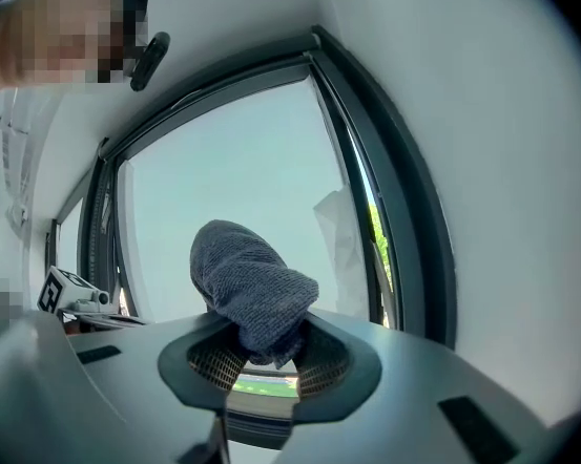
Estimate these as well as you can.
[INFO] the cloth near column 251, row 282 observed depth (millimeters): 73
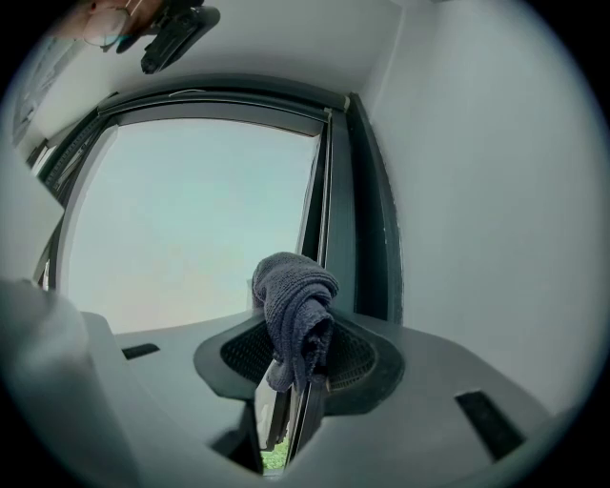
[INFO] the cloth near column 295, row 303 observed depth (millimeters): 79
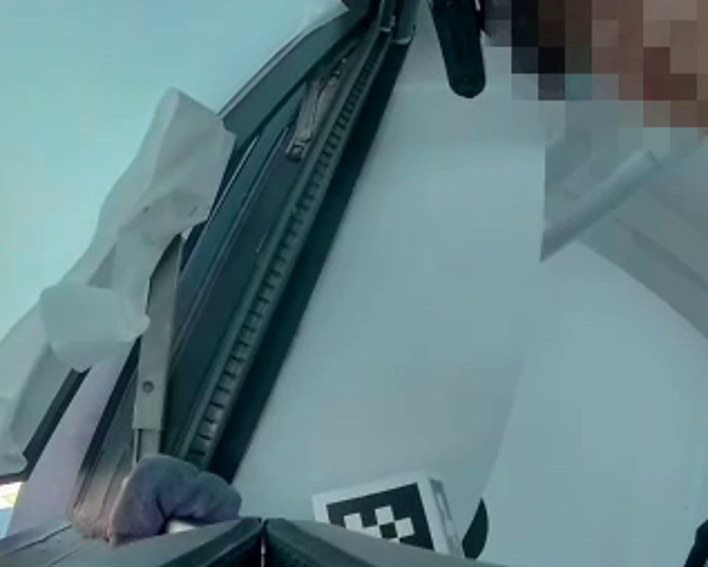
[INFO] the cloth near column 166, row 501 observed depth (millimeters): 175
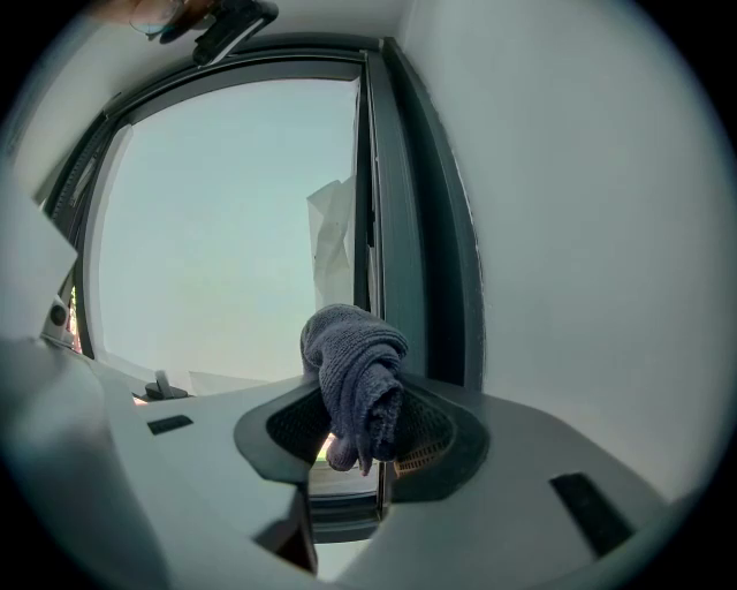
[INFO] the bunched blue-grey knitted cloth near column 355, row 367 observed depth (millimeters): 81
